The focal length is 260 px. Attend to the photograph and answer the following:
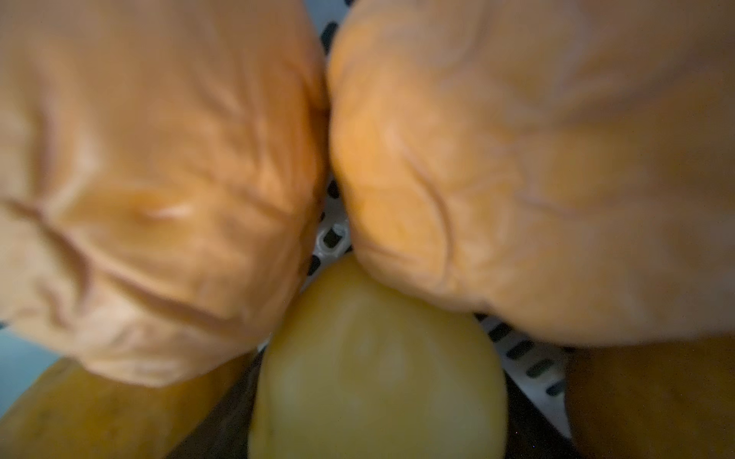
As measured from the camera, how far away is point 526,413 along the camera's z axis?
64mm

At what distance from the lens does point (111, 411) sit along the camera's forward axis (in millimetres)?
57

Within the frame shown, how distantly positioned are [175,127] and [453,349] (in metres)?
0.066

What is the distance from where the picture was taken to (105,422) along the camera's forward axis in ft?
0.184

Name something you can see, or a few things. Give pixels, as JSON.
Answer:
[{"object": "smooth yellow potato", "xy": [377, 378]}]

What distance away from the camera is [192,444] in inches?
2.26

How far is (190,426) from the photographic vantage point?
0.061m

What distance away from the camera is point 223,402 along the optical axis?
6.7 cm

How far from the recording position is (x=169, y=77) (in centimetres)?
4.3

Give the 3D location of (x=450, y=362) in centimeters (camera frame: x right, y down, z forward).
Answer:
(1.7, 2.8, 5.3)

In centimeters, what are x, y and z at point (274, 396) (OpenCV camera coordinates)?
(-2.0, 3.6, 5.6)

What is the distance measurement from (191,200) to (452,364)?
59mm

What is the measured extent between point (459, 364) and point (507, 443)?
2.4cm

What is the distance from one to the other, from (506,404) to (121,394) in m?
0.089

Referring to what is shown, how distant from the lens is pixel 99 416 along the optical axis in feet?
0.185
